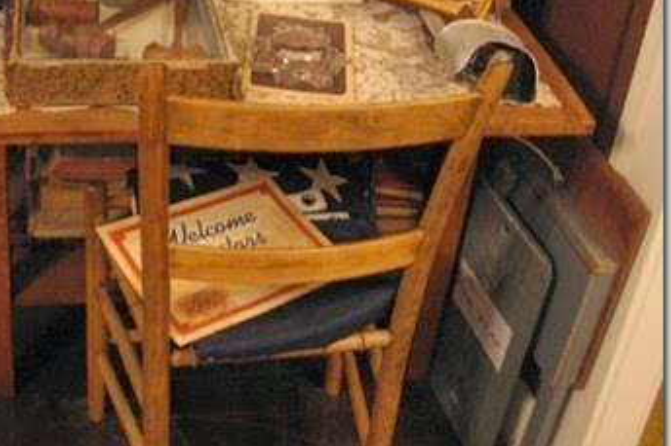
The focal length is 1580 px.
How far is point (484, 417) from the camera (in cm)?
273.5
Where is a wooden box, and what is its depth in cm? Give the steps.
Location: (112, 16)
Endpoints: (6, 18), (221, 16)
Span in pixels = √((221 - 6)² + (18 - 16)²) = 215 px
Real span ≈ 33.9 cm
Distance = focal length × real span / span in pixels = 1580 × 33.9 / 215 = 249.1 cm
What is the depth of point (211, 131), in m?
2.048
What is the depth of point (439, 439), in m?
2.863
